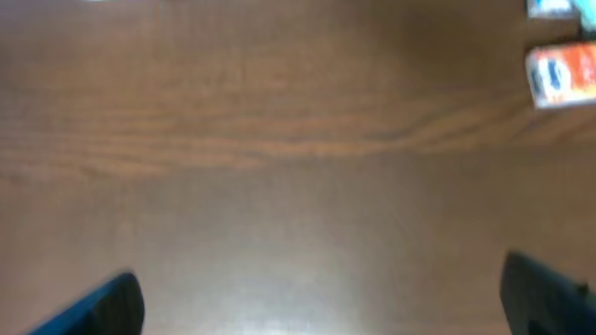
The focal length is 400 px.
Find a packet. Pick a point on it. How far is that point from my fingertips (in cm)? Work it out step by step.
Where the fingertips would meet: pixel (308, 293), depth ≈ 9.5 cm
Packet: pixel (573, 70), depth ≈ 37.0 cm
Forward = object depth − fingertip depth = 37.0 − 9.5 = 27.5 cm
Right of the fingertips ≈ 24.8 cm
Down from the fingertips ≈ -10.7 cm
Total distance = √(forward² + right² + down²) = √(27.5² + 24.8² + (-10.7)²) = 38.5 cm
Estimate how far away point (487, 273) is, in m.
0.378
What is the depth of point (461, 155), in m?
0.395
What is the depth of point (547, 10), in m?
0.392
